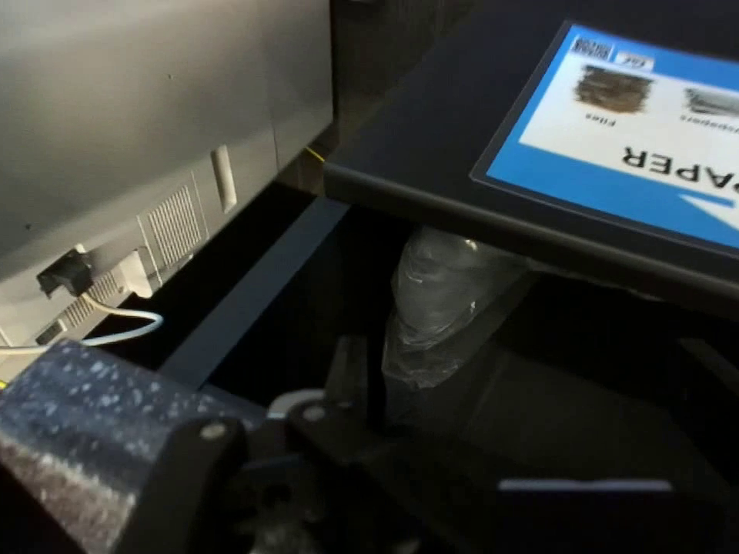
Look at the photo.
depth from camera for the spot at <459, 169>
[metres] Format: JSON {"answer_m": 0.299}
Between the spot at <313, 104> and the bin seen at <439, 197>, what's closest to the camera? Format: JSON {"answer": "bin seen at <439, 197>"}
The spot at <254, 465> or the spot at <246, 61>: which one is nearer the camera? Format: JSON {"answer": "spot at <254, 465>"}
Camera-to-spot at <57, 290> range in metres? Format: JSON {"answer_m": 0.659}
How much distance separates the camera from the spot at <332, 378> in metres? Format: JSON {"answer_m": 0.133}
From this vantage point, how far off is the spot at <76, 348> in metres? Format: JSON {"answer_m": 0.190}
